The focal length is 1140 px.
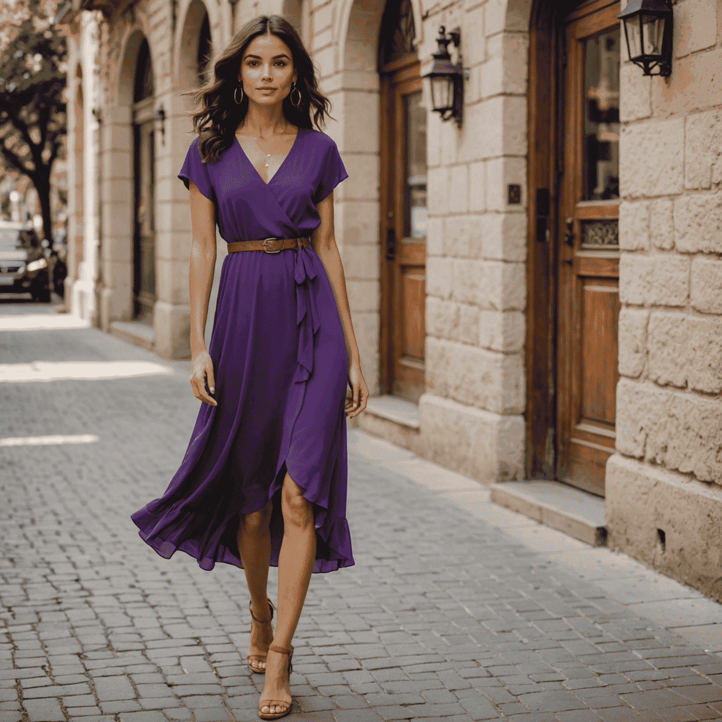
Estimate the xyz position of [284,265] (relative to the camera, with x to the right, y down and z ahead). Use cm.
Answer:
(-24, -30, 363)

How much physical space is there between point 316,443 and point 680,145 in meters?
2.48

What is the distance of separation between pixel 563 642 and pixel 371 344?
215 inches

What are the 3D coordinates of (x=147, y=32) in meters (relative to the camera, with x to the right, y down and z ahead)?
(-3.12, -4.82, 16.72)

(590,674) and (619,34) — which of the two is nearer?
(590,674)

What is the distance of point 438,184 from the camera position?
25.7 feet

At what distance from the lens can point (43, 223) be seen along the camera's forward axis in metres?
31.8

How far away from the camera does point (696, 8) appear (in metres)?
4.88

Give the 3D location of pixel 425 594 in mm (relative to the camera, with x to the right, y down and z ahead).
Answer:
(274, 998, 4879)

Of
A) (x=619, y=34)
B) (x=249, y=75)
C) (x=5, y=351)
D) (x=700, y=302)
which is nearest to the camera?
(x=249, y=75)

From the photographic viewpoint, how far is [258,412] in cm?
363

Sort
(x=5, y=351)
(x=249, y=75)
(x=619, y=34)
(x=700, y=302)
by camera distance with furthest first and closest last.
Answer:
(x=5, y=351) → (x=619, y=34) → (x=700, y=302) → (x=249, y=75)

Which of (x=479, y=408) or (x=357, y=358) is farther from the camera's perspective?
(x=479, y=408)

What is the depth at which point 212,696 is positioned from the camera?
368cm

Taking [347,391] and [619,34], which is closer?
[347,391]

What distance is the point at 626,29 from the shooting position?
512 cm

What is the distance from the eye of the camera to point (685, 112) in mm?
4996

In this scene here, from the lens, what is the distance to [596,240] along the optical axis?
6.39m

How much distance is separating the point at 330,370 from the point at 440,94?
4.20 meters

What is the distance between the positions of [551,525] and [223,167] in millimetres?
3249

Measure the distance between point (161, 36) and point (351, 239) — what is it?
25.2 feet

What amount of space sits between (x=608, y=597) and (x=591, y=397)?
1.82 metres

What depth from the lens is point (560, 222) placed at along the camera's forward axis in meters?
6.81
